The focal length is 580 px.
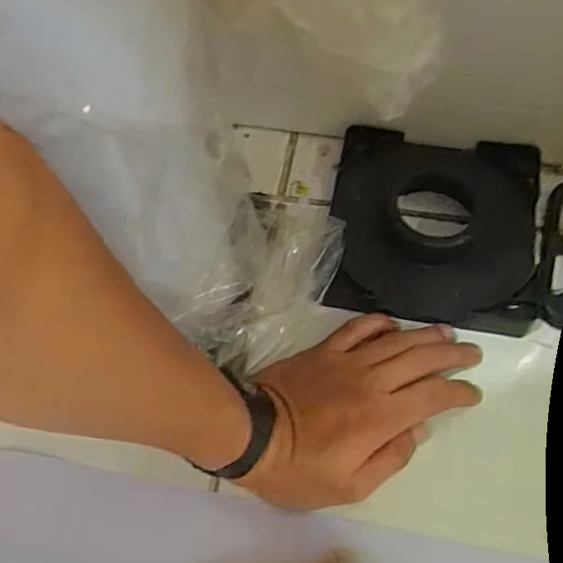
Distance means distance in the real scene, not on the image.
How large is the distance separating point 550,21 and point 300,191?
288 mm

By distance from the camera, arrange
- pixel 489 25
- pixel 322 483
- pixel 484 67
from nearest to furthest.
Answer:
pixel 322 483
pixel 489 25
pixel 484 67

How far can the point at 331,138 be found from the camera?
1.569 feet

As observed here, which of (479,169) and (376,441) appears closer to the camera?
(376,441)

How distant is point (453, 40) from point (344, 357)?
349 millimetres

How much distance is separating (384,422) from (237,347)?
101 mm

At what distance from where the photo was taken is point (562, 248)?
42.2cm

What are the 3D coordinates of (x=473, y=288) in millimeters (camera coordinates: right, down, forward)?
(132, 5, 399)

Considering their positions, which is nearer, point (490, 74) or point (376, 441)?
point (376, 441)

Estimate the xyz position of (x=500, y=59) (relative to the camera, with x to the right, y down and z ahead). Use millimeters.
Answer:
(216, -219, 571)

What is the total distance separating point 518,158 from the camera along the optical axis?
43.7 cm

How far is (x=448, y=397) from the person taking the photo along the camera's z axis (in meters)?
0.351

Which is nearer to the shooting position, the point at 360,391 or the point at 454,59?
the point at 360,391

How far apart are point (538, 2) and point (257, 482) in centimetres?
46.3

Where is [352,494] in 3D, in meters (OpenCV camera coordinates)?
(0.040, 0.121, 0.328)

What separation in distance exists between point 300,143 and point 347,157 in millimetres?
54

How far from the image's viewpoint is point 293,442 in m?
0.325

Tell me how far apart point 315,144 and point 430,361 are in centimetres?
21.3

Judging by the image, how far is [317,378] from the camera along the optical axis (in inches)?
14.02

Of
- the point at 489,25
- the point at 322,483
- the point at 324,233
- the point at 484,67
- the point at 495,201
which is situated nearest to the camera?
the point at 322,483

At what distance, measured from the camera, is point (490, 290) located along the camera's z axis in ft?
1.297

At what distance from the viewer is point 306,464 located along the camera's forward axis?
0.322m

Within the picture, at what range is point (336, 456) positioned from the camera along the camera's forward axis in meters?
0.323
